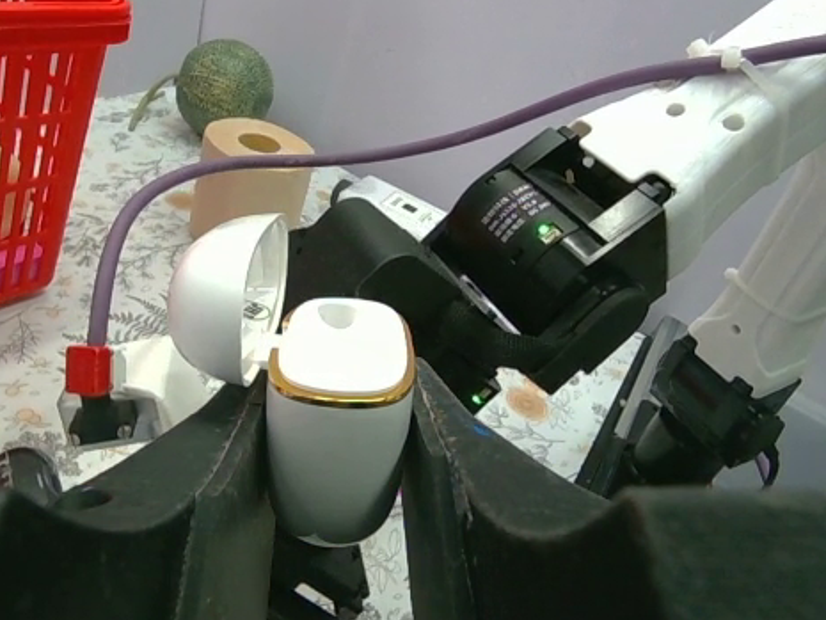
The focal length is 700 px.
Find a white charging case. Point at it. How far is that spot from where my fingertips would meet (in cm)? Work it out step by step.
Where the fingertips would meet: pixel (340, 369), depth ≈ 14.9 cm
White charging case: pixel (338, 363), depth ≈ 10.9 cm
Forward = object depth − fingertip depth = 10.9 − 14.9 = -4.0 cm
Right of the fingertips ≈ 0.0 cm
Down from the fingertips ≈ -0.6 cm
Straight-line distance = √(forward² + right² + down²) = √((-4.0)² + 0.0² + (-0.6)²) = 4.0 cm
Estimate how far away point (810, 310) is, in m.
0.43
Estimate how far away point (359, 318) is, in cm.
12.3
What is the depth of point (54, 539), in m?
0.04
